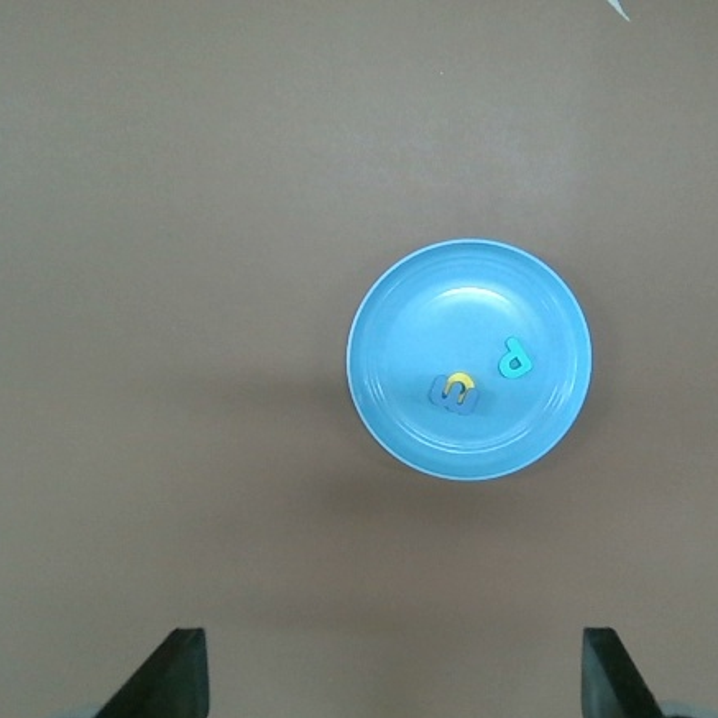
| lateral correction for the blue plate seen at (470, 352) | right |
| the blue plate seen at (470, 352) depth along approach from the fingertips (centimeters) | 37.4 |
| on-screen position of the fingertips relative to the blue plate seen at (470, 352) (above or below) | below |
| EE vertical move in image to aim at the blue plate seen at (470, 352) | up |
